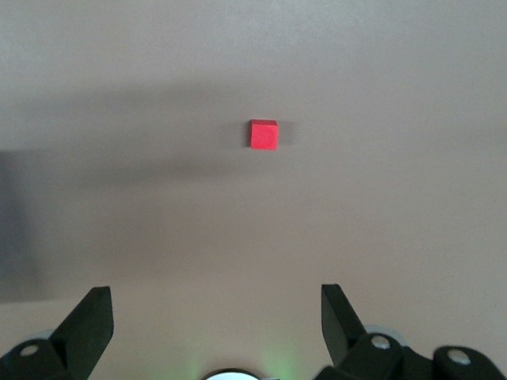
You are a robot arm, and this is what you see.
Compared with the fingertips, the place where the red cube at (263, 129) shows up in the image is higher.
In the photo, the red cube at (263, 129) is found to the right of the gripper.
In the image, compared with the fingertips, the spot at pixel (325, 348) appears lower.
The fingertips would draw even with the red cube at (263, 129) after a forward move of 32.9 centimeters.
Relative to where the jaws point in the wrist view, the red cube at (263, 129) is 6.5 centimeters up.
